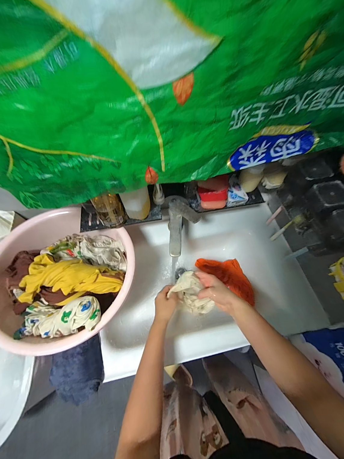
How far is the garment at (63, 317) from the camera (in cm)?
41.4
